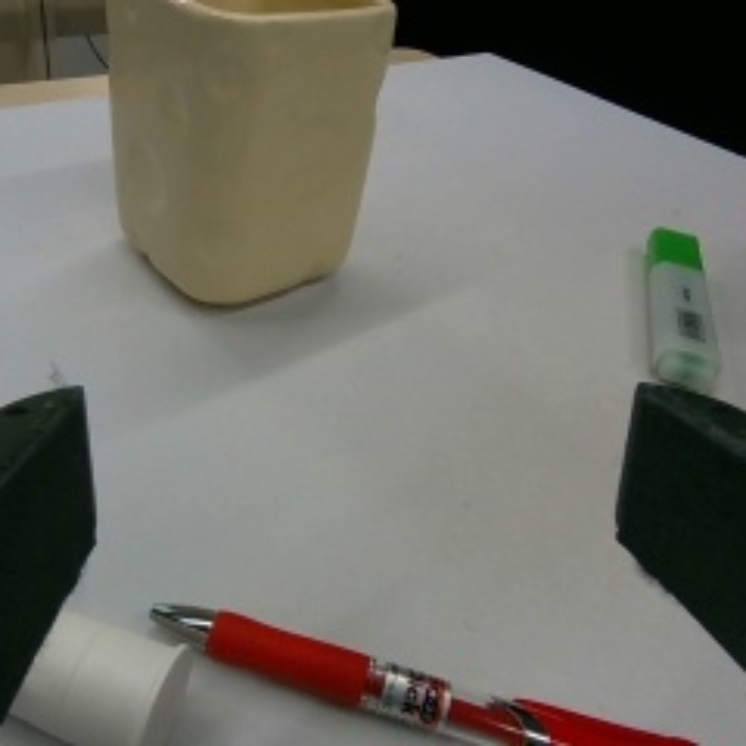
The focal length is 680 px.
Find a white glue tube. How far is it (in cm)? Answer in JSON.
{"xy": [682, 334], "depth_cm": 27.8}
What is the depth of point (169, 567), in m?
0.18
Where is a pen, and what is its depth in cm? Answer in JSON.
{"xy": [371, 685], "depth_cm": 15.7}
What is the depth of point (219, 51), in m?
0.21
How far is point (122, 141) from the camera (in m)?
0.27
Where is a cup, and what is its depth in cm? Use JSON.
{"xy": [244, 76], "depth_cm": 21.5}
